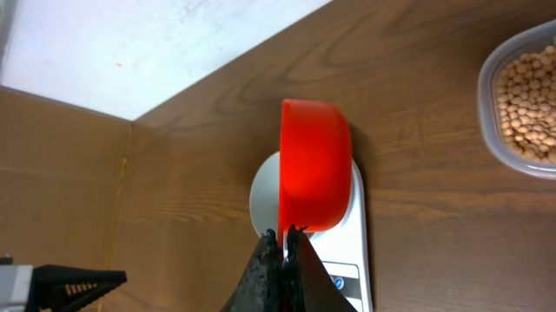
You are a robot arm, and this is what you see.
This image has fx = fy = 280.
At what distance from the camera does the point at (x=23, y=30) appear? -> I'd say 21.8in.
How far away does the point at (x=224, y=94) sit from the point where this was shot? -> 24.5in.
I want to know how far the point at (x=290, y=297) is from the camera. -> Roughly 2.5in.
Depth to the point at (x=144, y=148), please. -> 34.4in from the camera.
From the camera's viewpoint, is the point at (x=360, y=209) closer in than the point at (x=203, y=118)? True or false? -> true
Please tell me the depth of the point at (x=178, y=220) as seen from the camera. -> I'd say 25.5in.
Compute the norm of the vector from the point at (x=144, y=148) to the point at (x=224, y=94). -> Best guess: 15.9in.
